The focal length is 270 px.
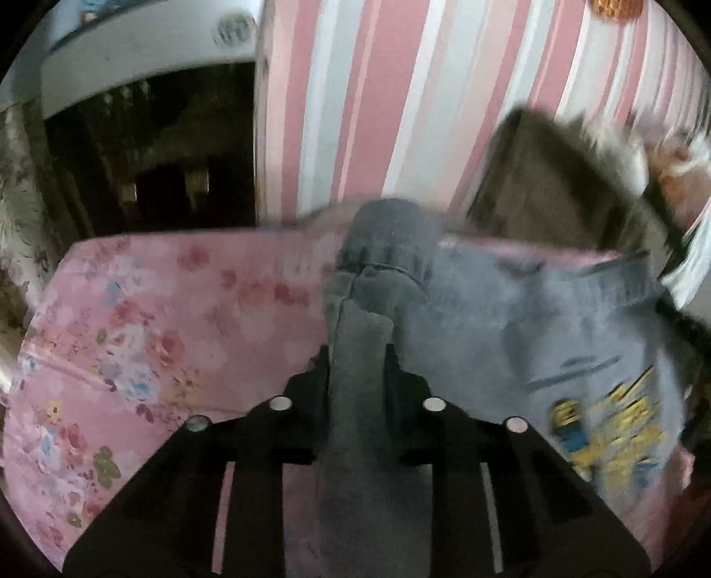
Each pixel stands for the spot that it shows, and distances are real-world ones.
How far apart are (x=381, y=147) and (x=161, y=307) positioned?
2.120 ft

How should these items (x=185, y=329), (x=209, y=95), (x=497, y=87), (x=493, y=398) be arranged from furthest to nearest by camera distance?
(x=497, y=87)
(x=209, y=95)
(x=185, y=329)
(x=493, y=398)

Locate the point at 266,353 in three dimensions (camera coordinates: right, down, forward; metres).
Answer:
(-0.063, 0.048, 0.182)

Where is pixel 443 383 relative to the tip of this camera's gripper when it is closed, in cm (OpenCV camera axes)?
(5.3, 2.4, 2.0)

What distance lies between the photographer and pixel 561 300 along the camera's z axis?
0.655ft

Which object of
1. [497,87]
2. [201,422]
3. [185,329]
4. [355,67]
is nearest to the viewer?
[201,422]

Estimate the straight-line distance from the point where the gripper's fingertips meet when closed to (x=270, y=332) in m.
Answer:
0.089

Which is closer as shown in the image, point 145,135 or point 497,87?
point 145,135

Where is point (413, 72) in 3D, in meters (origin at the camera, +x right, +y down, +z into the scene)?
(0.138, -0.511, 0.501)

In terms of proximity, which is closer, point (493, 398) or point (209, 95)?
point (493, 398)

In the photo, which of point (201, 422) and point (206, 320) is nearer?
point (201, 422)

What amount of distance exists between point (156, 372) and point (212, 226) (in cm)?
30.6

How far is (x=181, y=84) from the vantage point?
206 millimetres

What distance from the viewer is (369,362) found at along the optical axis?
0.384 feet

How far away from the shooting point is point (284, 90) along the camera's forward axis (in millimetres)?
493

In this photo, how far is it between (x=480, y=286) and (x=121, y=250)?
1.168 ft

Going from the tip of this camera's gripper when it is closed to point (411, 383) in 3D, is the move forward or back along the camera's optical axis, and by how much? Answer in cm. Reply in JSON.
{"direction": "back", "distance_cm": 4.1}

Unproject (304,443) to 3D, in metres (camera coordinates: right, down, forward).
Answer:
(-0.014, 0.043, 0.065)

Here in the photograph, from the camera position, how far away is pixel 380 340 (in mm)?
127

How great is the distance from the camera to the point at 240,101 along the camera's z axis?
253mm

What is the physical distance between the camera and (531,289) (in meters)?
0.209

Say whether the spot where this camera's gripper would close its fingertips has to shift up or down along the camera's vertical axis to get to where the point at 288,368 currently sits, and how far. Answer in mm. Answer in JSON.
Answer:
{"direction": "down", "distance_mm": 22}

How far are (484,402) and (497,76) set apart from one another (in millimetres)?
798

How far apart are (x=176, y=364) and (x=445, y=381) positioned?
0.181 meters

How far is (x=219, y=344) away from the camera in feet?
0.585

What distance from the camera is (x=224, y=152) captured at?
313 mm

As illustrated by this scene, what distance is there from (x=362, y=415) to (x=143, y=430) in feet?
0.491
